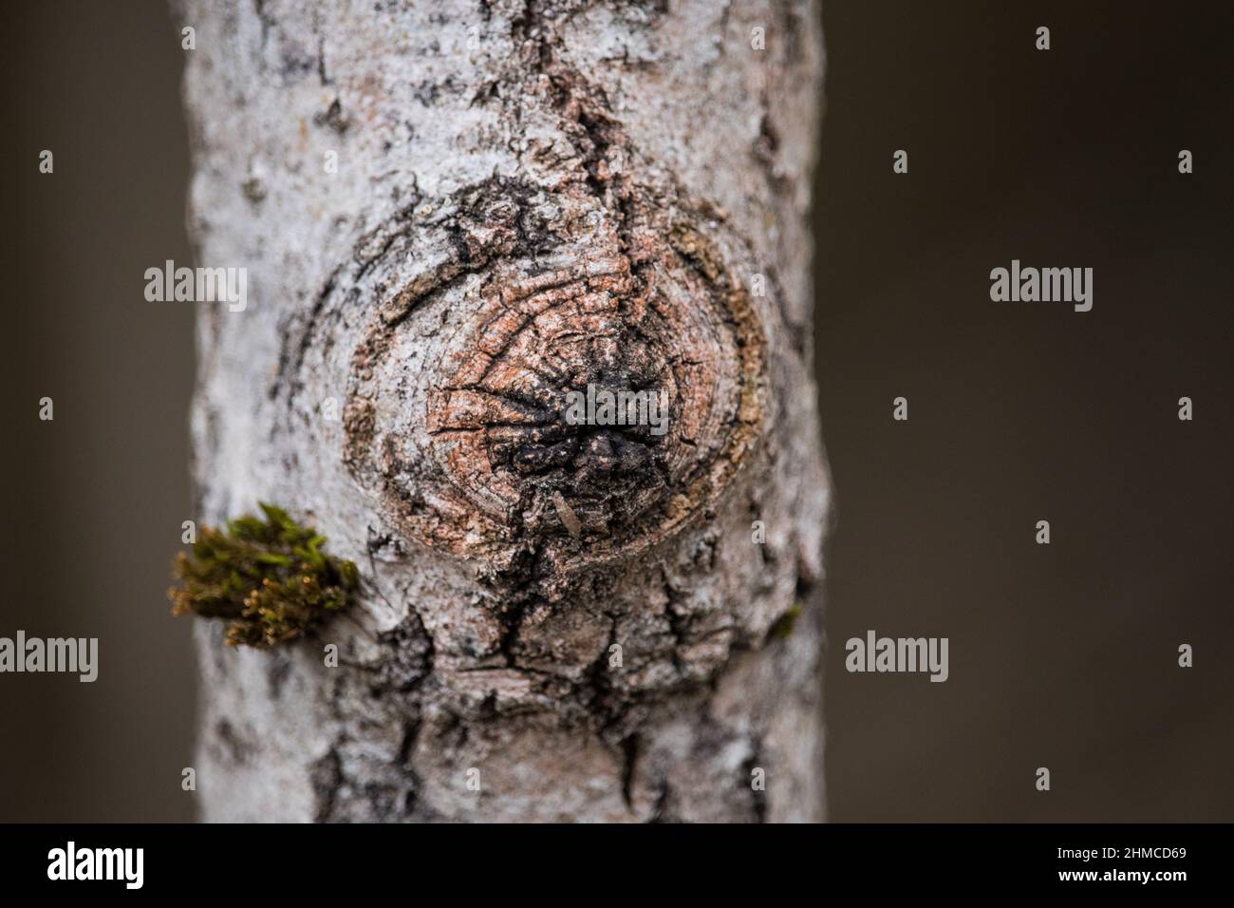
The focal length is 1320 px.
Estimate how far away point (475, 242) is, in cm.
16.4
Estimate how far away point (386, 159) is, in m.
0.171
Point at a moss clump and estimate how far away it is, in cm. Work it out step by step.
Position in the image: (262, 578)
Edges: (176, 574), (358, 583)
Size in pixels = sqrt((358 - 176)^2 + (583 - 574)^2) = 182 px
Actual size ≈ 2.5 cm
Depth = focal length * actual size / size in pixels = 1320 * 2.5 / 182 = 18.1 cm
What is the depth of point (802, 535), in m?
0.192
